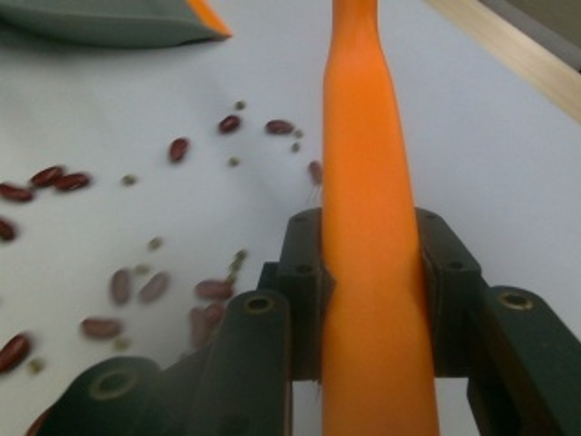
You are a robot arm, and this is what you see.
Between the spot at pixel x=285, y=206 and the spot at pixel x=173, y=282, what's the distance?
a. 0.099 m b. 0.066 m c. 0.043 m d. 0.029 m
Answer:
b.
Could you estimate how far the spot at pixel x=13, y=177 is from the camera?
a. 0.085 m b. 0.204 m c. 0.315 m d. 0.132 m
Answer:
b.
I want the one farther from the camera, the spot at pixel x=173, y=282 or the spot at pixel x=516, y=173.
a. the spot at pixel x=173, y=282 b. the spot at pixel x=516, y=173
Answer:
b.
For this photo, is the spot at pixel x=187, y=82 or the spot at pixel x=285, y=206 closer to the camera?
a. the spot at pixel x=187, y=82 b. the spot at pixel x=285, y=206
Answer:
b.
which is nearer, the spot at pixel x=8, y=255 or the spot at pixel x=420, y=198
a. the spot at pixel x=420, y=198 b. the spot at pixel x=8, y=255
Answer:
b.
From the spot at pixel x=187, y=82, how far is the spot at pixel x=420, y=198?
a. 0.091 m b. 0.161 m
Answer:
b.
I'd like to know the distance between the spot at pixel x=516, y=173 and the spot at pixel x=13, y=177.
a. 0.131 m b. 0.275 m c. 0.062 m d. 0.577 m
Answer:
b.
